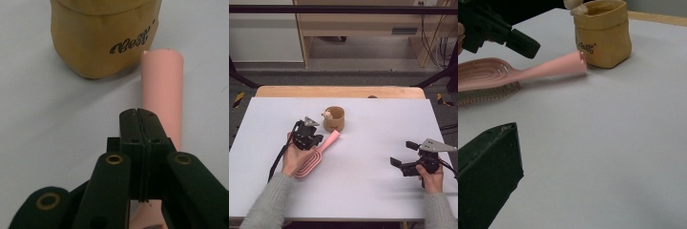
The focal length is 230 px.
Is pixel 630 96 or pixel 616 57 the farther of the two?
pixel 616 57

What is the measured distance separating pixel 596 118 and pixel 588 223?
0.115 meters

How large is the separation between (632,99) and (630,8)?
158.3 centimetres

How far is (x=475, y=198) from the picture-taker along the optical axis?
0.069 m

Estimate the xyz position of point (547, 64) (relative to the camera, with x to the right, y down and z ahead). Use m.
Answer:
(-0.032, -0.067, 0.318)

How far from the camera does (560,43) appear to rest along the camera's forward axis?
45.4 centimetres

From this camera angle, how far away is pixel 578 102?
0.280 m

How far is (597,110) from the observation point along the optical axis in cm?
25.7

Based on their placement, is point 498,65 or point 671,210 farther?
point 498,65

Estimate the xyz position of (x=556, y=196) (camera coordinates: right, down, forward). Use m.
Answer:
(-0.012, 0.066, 0.185)

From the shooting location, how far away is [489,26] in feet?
0.963

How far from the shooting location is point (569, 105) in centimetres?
28.0

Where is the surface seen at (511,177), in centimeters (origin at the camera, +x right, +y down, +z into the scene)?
(-2.1, 2.2, 8.5)

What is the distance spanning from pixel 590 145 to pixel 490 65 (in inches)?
8.25

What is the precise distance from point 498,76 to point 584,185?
0.697ft

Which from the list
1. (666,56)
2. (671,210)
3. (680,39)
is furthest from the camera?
(680,39)

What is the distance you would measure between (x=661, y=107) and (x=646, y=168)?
0.264 feet

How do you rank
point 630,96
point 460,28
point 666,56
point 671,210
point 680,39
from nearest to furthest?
1. point 671,210
2. point 630,96
3. point 460,28
4. point 666,56
5. point 680,39

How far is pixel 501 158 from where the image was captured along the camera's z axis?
0.079m

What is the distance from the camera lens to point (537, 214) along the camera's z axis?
177mm

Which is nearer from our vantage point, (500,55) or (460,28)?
(460,28)

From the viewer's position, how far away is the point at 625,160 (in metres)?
0.192

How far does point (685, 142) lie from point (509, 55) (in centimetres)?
37.8
